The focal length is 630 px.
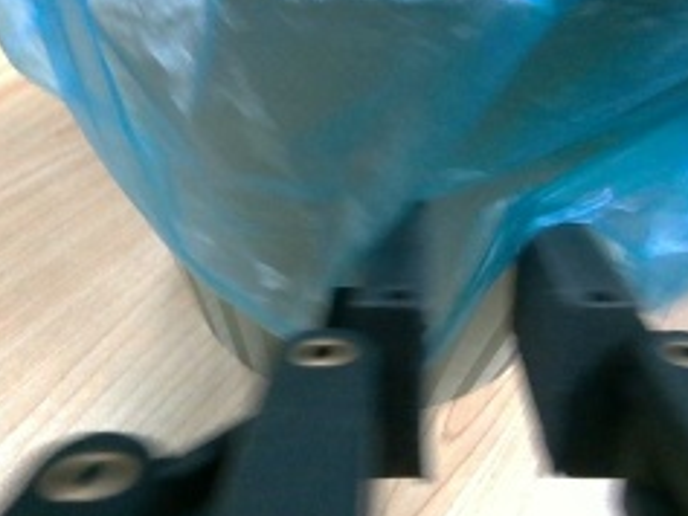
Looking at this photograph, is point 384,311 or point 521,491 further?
point 521,491

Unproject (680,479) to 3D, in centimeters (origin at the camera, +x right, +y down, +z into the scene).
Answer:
(3.3, 2.2, 5.9)

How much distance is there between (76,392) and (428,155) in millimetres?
193

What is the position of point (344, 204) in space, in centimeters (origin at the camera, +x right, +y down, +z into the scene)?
(0.0, -0.8, 9.7)

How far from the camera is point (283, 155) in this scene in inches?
3.98

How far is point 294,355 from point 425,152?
3.2cm

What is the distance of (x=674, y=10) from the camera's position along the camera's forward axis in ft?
0.223

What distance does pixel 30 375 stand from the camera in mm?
238

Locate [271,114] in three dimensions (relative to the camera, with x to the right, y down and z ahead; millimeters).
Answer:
(-11, -22, 98)

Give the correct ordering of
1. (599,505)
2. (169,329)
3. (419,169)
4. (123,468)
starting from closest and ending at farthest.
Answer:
1. (123,468)
2. (419,169)
3. (599,505)
4. (169,329)

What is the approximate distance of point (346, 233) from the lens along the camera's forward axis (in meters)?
0.103

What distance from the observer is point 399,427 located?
0.084m

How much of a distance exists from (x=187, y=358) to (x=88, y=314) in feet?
0.141

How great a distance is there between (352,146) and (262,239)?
0.039 metres

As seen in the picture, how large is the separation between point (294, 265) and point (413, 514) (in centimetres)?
12.5

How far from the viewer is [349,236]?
0.339 feet

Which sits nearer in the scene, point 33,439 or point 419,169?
point 419,169

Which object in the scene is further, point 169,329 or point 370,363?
point 169,329

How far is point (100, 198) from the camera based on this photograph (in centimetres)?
28.7

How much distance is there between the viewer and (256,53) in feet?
0.267

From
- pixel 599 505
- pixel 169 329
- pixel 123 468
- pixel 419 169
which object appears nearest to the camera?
pixel 123 468

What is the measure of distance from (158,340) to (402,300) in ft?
0.607

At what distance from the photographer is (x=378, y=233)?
0.322ft
